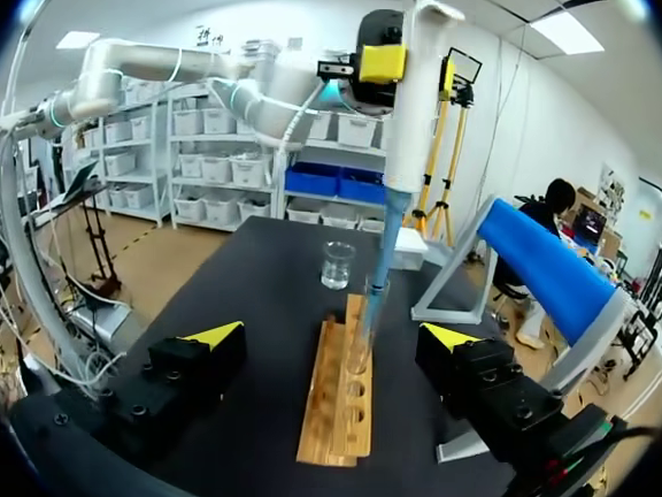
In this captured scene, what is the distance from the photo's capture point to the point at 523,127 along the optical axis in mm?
1819

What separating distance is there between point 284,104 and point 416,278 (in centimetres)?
48.6

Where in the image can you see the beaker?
(337,266)

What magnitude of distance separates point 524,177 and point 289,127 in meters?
2.993

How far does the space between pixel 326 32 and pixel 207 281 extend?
2.451m

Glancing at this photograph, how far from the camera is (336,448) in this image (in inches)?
6.35

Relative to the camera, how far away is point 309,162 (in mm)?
2244

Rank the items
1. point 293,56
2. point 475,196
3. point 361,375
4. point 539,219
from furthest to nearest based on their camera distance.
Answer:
point 475,196 → point 539,219 → point 293,56 → point 361,375

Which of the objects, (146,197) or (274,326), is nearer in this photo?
(274,326)

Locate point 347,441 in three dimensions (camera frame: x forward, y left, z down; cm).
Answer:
(16.8, -1.4, 17.5)

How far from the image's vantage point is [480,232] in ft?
1.101

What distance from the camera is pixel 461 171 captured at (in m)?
2.169

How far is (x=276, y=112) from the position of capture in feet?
1.052

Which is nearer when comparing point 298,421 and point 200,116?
point 298,421

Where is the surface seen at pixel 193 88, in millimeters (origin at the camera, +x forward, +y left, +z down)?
(1536, 1222, -1400)

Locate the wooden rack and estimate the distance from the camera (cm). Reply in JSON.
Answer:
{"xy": [340, 399], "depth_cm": 21.0}

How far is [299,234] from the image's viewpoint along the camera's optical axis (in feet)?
2.381

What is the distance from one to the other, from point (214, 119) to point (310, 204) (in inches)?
46.92

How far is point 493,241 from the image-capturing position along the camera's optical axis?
0.298 meters
